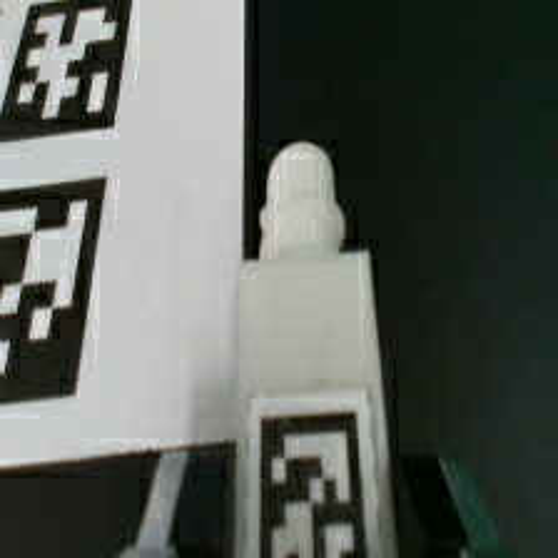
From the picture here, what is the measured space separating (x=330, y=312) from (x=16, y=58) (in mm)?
158

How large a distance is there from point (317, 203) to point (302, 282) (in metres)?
0.014

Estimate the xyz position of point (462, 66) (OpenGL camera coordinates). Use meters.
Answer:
(0.069, 0.045, -0.152)

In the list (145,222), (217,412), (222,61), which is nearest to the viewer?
(217,412)

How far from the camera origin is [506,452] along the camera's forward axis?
0.345ft

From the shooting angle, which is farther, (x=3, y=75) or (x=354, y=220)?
(x=3, y=75)

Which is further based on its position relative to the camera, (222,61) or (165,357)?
(222,61)

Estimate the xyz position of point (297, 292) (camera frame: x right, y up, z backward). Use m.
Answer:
(0.003, -0.002, -0.086)

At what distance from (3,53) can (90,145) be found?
58 millimetres

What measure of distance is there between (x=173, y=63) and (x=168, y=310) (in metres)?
0.066

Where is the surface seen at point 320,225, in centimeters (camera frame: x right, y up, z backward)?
(0.9, 0.7, -9.3)

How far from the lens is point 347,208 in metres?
0.133

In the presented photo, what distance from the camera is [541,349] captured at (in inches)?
4.47

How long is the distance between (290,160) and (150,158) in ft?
0.221

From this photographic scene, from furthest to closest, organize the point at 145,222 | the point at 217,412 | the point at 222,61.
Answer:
the point at 222,61
the point at 145,222
the point at 217,412

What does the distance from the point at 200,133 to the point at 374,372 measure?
9.3 centimetres

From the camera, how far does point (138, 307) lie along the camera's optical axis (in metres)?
0.125

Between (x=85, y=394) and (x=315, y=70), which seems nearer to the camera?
(x=85, y=394)

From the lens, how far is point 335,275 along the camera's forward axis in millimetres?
86

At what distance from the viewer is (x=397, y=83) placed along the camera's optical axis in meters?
0.150

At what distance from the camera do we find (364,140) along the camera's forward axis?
0.142m

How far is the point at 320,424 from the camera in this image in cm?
7.5

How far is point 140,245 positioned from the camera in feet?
0.434
